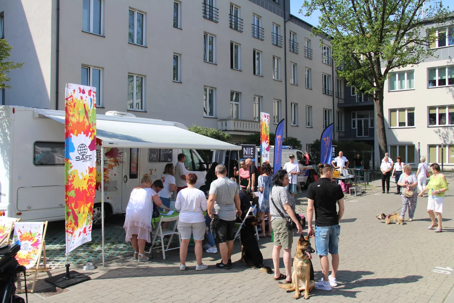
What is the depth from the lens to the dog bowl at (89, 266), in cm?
591.0
